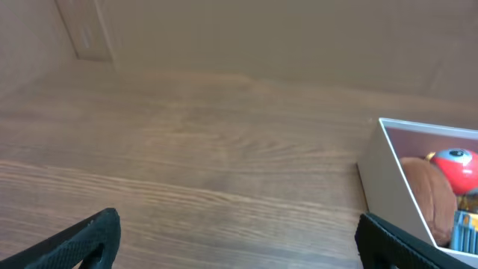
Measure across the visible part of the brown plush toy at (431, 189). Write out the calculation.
Actual size ≈ 8.5 cm
Opposite edges: (416, 158), (451, 232)
Apparent size = sqrt((451 - 416)^2 + (232 - 158)^2) = 82 px
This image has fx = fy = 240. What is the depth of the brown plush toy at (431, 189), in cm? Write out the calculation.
Depth = focal length * actual size / apparent size = 240 * 8.5 / 82 = 24.9 cm
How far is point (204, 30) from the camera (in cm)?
57.4
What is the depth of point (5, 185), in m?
0.338
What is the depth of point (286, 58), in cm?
59.1
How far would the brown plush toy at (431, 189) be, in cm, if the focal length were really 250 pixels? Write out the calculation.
Depth = focal length * actual size / apparent size = 250 * 8.5 / 82 = 25.9 cm
